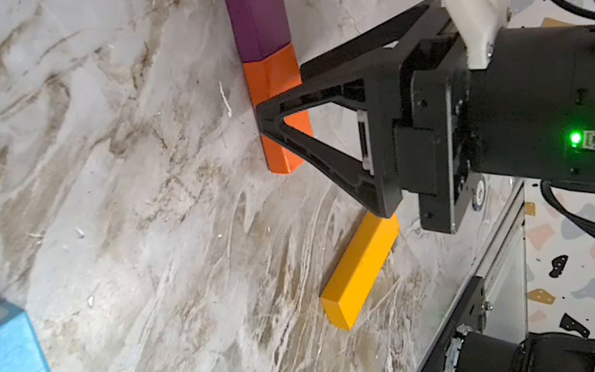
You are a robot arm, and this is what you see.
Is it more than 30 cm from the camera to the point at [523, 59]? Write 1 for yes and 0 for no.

0

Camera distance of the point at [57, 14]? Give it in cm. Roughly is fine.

Looks like 18 cm.

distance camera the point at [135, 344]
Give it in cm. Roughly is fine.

I'd say 22 cm.

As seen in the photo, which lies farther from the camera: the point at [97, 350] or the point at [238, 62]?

The point at [238, 62] is further away.

